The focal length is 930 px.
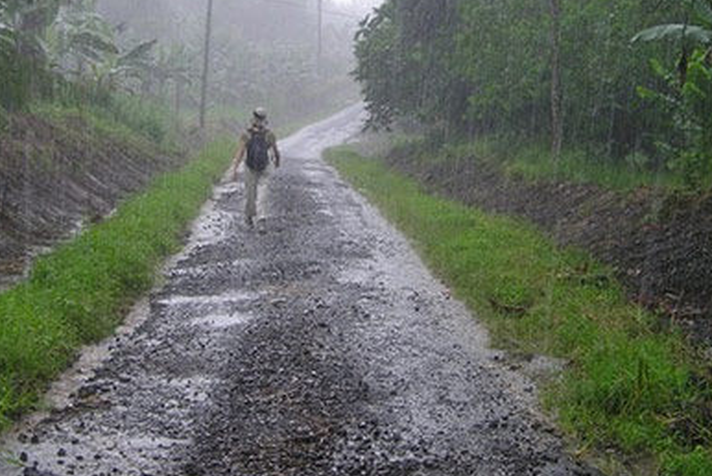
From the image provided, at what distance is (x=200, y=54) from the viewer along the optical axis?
49.3 meters

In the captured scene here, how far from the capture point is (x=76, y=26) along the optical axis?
80.7 feet

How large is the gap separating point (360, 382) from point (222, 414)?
1131 millimetres

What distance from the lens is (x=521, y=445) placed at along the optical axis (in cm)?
577

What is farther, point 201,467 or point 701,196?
point 701,196

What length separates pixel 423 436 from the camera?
5.79m

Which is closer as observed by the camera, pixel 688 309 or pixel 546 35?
pixel 688 309

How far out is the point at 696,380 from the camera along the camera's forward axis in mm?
6472

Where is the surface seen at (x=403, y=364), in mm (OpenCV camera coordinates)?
(359, 975, 7320)

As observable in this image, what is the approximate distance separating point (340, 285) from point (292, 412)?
416 cm

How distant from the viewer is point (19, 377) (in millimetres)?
6524

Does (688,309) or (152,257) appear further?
(152,257)

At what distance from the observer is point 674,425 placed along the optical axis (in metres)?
5.80

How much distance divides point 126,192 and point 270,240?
6.98 m

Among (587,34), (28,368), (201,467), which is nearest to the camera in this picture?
(201,467)

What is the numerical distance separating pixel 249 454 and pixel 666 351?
3.33 meters

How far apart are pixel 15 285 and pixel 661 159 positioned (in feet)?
35.3

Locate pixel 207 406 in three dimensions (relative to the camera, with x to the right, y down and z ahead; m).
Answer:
(-0.99, 1.12, 6.22)

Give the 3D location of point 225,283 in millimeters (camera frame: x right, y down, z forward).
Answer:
(-1449, 502, 10323)

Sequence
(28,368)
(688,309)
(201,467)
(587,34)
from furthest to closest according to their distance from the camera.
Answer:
(587,34) → (688,309) → (28,368) → (201,467)

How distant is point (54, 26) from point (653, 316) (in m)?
19.9

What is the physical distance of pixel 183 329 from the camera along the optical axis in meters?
8.26

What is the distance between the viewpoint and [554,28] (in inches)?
642
